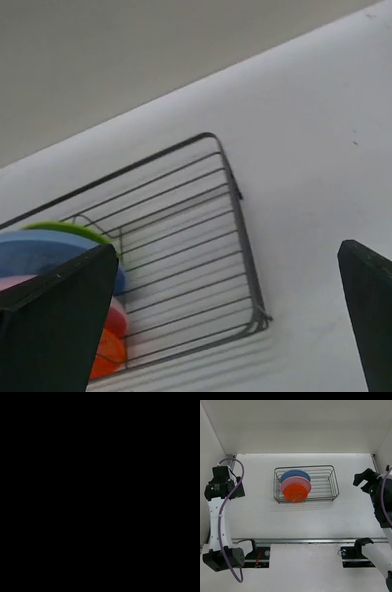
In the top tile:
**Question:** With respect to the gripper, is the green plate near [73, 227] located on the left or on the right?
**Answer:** Left.

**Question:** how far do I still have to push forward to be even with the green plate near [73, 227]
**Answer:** Around 20.3 cm.

